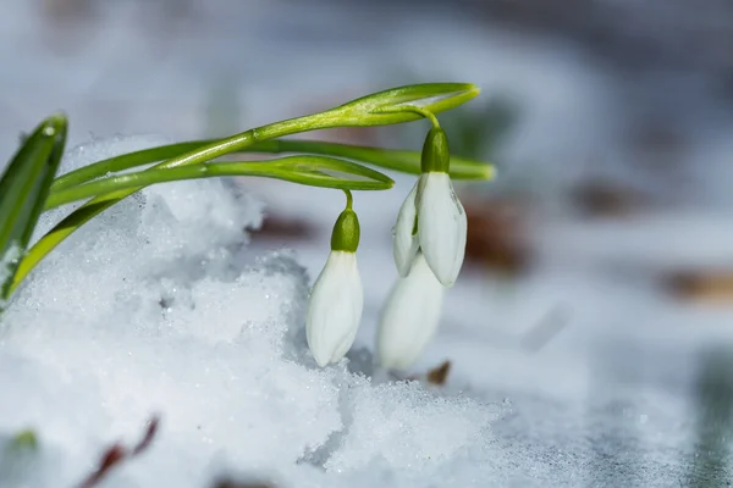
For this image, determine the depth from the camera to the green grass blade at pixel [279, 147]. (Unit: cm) Approximately 20.0 centimetres.
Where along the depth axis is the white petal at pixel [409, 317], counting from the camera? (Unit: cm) 20.4 centimetres or so.
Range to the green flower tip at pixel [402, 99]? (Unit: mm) Roughly 190 millimetres from the viewpoint.
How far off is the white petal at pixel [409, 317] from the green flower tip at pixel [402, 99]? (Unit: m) approx 0.036 metres
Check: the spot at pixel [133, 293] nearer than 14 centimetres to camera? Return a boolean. False
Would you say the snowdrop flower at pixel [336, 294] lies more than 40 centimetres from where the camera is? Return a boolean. False
